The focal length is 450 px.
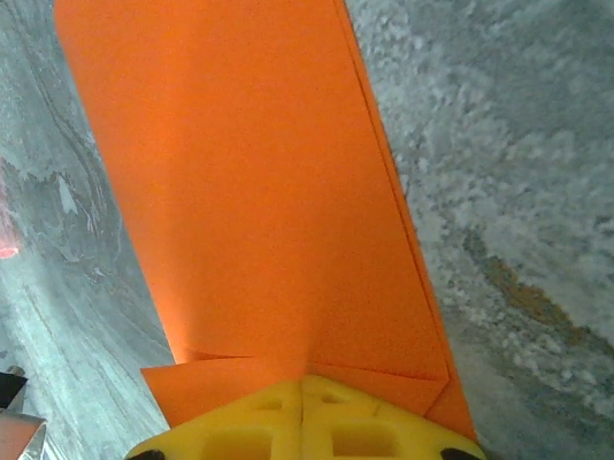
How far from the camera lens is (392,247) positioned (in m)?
0.067

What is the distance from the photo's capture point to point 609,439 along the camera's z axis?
2.04 inches

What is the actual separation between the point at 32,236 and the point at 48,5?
17.8 centimetres

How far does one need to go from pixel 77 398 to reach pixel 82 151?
9.42 inches

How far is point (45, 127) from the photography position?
7.52 inches

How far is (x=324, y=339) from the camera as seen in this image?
8.5cm

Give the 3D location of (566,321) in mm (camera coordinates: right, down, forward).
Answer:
(30, 11, 52)

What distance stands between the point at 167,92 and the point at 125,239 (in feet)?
0.228

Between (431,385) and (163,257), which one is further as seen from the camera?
(163,257)

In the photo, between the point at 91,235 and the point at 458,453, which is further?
the point at 91,235

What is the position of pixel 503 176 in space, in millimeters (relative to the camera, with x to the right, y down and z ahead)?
(23, -6, 53)

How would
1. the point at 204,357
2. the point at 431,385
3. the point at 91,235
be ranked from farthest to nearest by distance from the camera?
the point at 91,235 > the point at 204,357 > the point at 431,385

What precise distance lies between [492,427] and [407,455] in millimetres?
13

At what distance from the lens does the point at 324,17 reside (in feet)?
0.211

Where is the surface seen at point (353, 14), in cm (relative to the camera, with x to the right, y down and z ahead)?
(0.6, -3.0, 6.2)

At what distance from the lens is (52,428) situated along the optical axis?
1.751ft

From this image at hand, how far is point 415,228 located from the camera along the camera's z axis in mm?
64

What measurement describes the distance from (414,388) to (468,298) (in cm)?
2.0

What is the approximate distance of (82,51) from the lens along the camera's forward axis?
132 mm

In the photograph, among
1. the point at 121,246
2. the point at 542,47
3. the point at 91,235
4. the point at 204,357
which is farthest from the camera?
the point at 91,235

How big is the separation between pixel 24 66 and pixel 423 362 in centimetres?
20.6

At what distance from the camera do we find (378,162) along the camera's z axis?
0.065m
